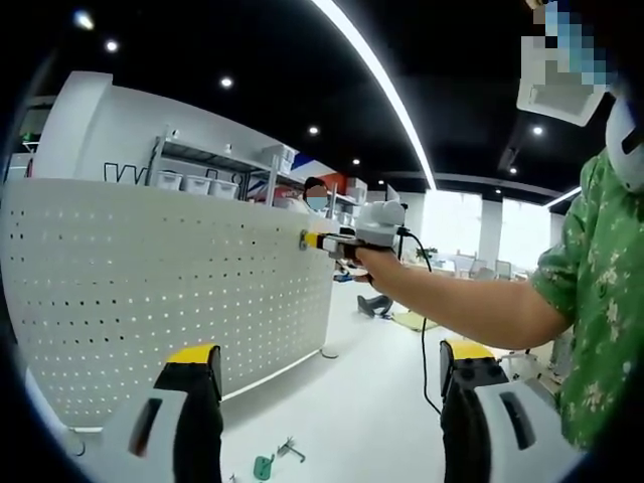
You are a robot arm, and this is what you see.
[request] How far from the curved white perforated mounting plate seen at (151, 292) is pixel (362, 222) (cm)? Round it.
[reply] 34 cm
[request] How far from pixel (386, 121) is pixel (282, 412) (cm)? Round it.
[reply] 359 cm
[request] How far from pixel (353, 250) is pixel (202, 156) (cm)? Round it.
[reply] 240 cm
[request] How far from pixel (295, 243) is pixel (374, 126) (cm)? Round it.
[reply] 345 cm
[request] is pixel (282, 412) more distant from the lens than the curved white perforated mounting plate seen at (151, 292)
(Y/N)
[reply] Y
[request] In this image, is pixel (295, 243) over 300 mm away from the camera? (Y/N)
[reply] Y
